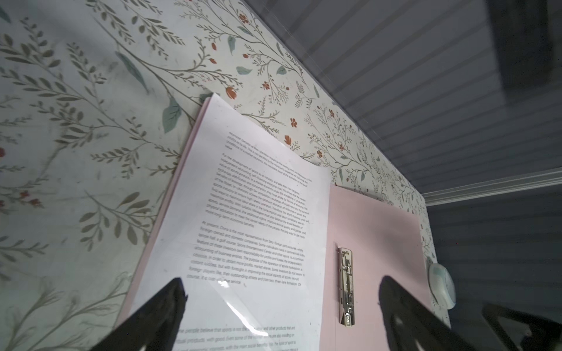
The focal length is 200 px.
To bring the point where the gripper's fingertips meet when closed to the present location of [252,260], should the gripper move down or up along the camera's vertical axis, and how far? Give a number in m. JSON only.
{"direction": "down", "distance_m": 0.037}

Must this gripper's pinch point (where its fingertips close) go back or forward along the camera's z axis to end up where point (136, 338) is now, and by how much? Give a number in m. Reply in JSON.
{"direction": "back", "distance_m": 0.030}

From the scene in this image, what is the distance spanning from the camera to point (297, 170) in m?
0.300

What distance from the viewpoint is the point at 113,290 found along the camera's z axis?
14.0 cm

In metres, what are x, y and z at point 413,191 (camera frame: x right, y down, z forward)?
(0.474, 0.054, 0.709)

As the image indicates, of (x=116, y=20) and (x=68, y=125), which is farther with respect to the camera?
(x=116, y=20)

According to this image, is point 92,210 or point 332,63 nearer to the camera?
point 92,210

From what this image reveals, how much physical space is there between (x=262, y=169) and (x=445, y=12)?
407 mm

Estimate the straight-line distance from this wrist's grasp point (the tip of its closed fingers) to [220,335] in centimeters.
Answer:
13.0

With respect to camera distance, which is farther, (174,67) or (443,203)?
(443,203)

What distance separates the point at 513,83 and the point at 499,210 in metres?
0.468

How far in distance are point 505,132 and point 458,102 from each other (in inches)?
7.28

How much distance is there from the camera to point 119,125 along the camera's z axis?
0.169 metres

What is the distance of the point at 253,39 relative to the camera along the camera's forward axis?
32.3 cm

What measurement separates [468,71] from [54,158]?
0.644 m

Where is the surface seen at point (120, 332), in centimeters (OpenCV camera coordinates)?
(-5.2, 4.7, 6.3)

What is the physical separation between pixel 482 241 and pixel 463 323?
0.259 meters

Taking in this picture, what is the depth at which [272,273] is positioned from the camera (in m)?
0.230

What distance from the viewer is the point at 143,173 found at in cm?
17.2

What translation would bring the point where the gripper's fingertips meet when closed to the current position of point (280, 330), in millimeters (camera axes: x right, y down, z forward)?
(0, 109, 123)

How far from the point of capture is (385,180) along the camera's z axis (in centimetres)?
55.6

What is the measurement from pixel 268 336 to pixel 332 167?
27.5 centimetres

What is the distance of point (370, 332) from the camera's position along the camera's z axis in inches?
12.77

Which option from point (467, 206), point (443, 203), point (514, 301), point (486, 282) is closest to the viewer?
point (514, 301)

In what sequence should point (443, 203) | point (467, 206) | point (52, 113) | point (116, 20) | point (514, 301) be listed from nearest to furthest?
point (52, 113) < point (116, 20) < point (514, 301) < point (467, 206) < point (443, 203)

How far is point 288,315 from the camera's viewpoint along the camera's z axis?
0.228 m

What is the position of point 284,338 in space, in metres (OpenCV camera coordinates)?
(0.003, 0.168, 0.218)
